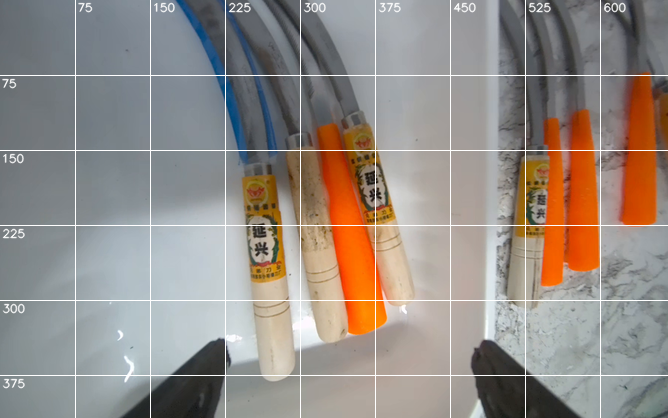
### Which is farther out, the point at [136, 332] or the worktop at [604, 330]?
worktop at [604, 330]

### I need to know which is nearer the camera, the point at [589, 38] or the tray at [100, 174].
tray at [100, 174]

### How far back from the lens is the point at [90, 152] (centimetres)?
15.3

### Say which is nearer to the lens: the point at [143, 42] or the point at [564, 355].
point at [143, 42]

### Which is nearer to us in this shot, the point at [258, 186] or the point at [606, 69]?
point at [258, 186]

